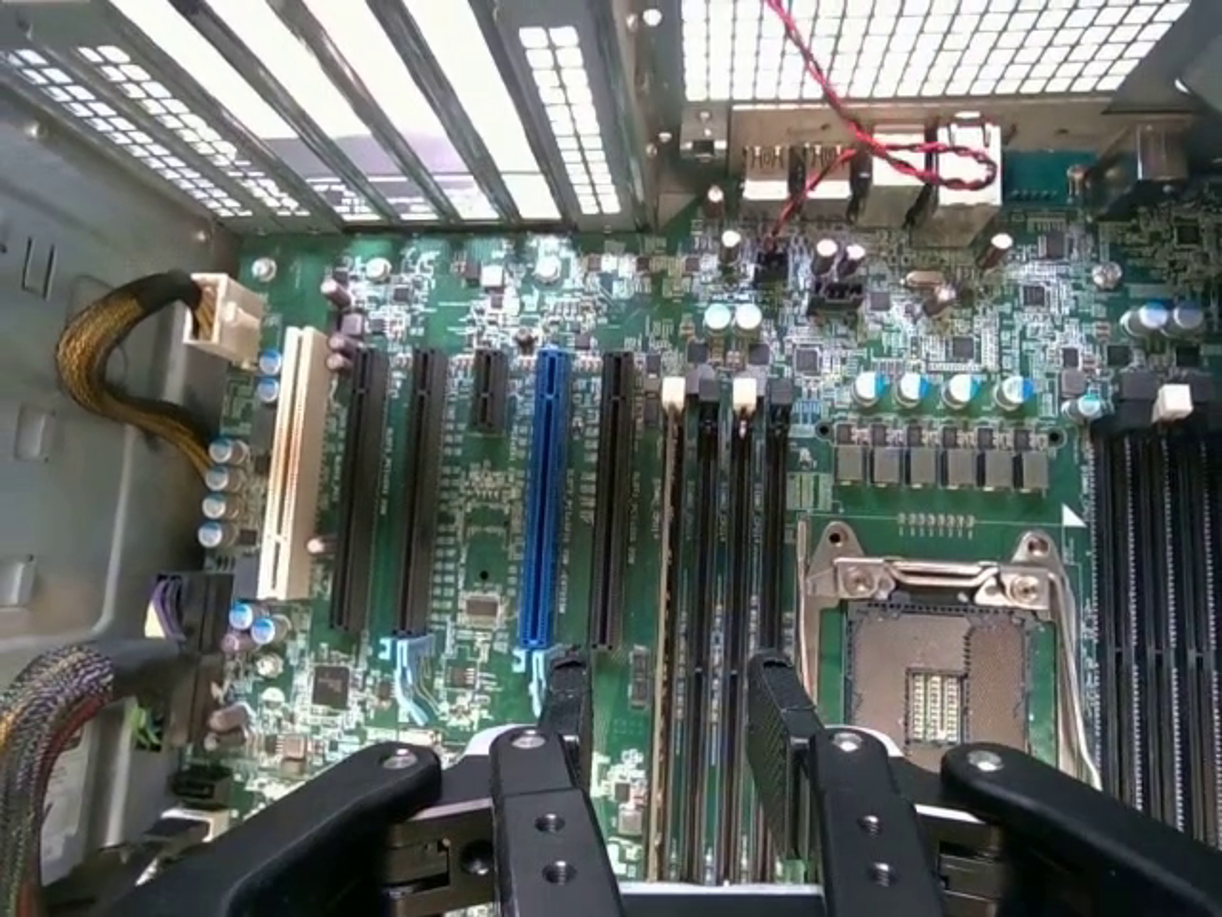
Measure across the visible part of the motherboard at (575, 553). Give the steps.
Physical size ≈ 29.2 cm
Edges: (234, 581), (1205, 502)
Apparent size = √((1205 - 234)² + (581 - 502)²) = 974 px
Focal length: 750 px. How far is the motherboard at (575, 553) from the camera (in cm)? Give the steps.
Depth = focal length × physical size / apparent size = 750 × 29.2 / 974 = 22.5 cm
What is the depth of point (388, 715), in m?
0.235
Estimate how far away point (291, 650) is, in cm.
24.1
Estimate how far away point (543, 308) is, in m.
0.245
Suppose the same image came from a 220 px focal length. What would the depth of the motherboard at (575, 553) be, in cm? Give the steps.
Depth = focal length × physical size / apparent size = 220 × 29.2 / 974 = 6.6 cm
